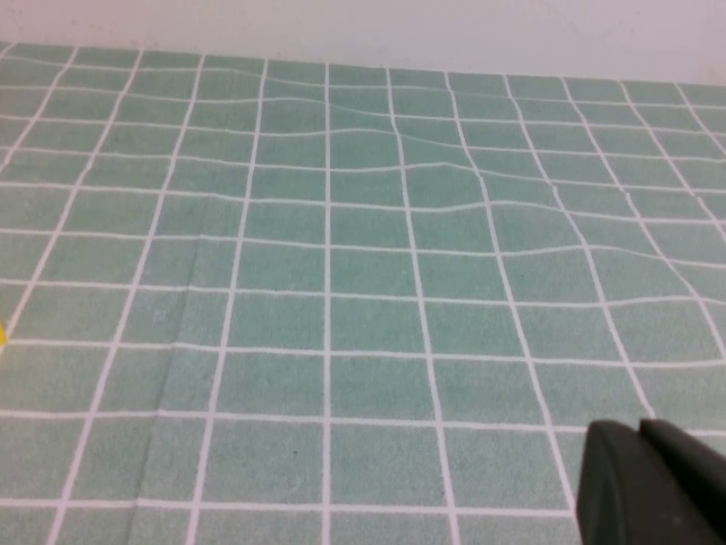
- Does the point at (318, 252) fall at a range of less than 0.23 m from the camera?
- no
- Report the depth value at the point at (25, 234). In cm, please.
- ~37.8 cm
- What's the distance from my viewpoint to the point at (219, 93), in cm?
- ~51.9 cm
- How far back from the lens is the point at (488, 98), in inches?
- ~21.6 in
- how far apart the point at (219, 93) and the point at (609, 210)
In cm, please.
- ~29.2 cm
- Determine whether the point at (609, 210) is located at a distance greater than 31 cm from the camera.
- yes
